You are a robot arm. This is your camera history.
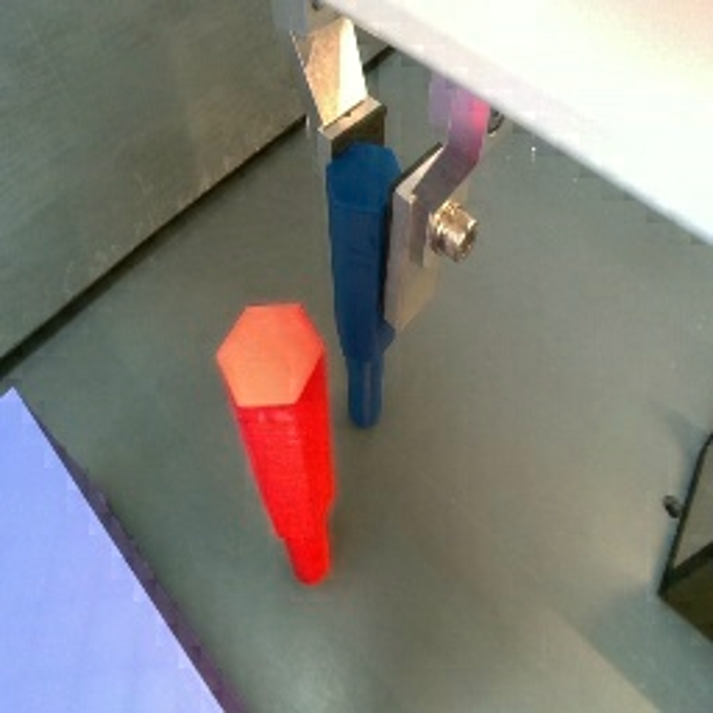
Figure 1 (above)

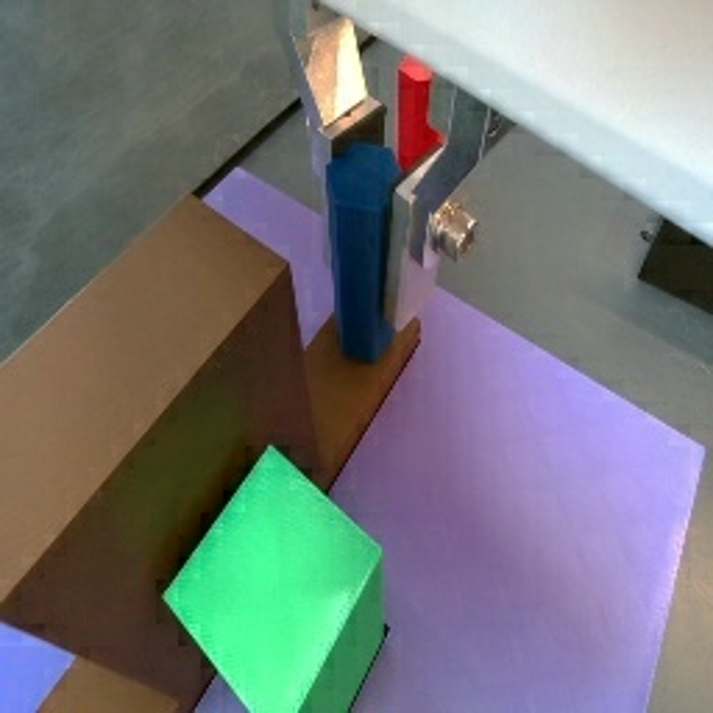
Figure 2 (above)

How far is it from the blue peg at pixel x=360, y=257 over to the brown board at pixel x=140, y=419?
around 0.080 m
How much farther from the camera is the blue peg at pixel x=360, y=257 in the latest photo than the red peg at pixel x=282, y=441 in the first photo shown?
0.042 m
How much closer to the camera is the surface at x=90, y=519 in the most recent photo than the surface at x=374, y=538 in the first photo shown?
0.106 m
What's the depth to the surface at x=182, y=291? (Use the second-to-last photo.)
around 0.240 m
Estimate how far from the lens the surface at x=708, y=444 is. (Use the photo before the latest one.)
around 0.185 m
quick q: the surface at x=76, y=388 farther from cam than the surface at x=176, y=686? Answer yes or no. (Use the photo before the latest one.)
yes
